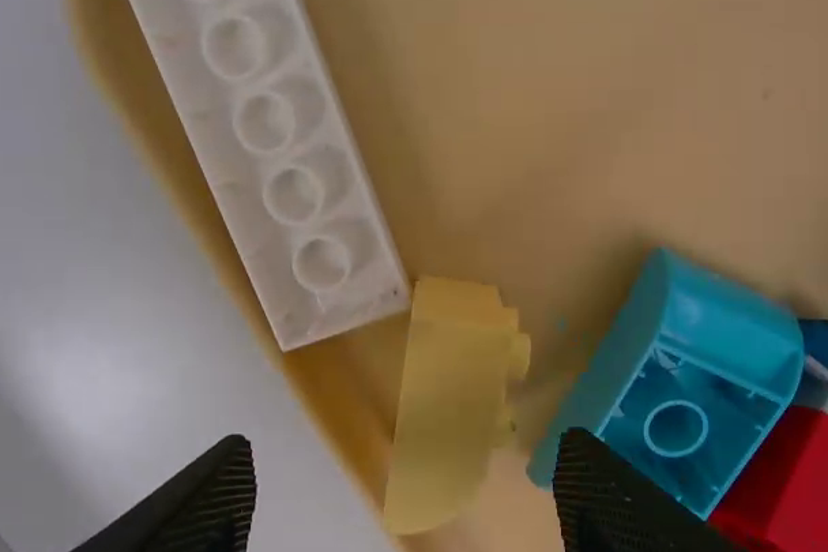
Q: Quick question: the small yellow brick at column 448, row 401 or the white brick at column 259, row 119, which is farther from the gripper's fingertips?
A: white brick
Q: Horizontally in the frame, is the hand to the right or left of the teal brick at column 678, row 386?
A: left
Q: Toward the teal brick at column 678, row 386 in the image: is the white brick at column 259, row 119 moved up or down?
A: down
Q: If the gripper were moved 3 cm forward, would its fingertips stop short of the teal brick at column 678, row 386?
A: no
